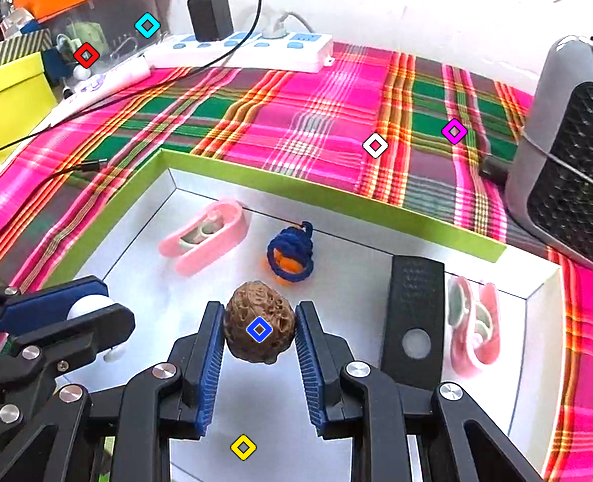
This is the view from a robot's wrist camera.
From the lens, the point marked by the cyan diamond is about 42 cm away.
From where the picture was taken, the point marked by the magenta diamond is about 24 cm away.
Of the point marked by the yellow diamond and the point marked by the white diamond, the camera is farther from the point marked by the white diamond.
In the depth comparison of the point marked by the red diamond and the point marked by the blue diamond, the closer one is the point marked by the blue diamond.
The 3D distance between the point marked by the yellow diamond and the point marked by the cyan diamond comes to 62 cm.
